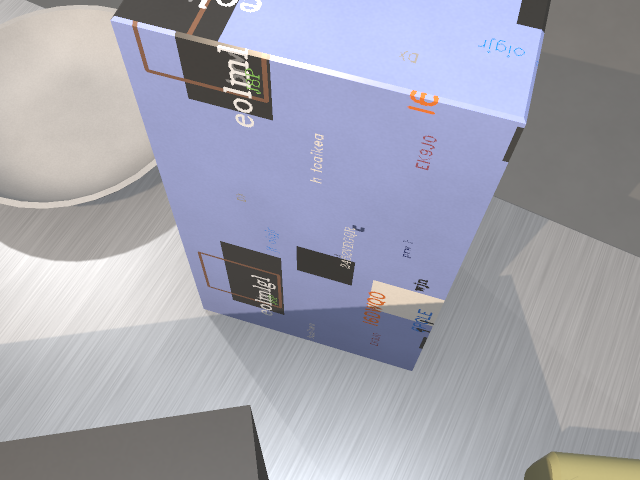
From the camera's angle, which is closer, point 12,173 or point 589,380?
point 589,380

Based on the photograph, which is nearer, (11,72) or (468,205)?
(468,205)

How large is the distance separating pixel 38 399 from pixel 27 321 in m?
0.04

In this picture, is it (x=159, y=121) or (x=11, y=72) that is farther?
(x=11, y=72)

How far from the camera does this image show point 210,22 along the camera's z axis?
14.8 cm

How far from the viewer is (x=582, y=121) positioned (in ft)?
4.20

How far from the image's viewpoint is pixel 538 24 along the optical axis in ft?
0.49

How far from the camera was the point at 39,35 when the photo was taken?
343 millimetres

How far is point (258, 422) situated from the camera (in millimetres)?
269

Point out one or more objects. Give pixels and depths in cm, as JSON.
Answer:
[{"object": "box", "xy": [331, 151], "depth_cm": 16.5}]

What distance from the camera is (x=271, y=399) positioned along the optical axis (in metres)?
0.27

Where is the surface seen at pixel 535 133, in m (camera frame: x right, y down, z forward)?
(0.400, -0.198, 1.265)

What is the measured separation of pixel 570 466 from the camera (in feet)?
0.74

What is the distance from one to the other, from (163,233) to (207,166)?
0.13 m

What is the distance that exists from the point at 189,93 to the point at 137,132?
17.7 cm

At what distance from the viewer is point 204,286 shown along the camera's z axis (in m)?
0.27

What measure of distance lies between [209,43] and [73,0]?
1.42 metres

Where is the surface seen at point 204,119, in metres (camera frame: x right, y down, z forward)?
(-0.029, -0.030, 0.170)
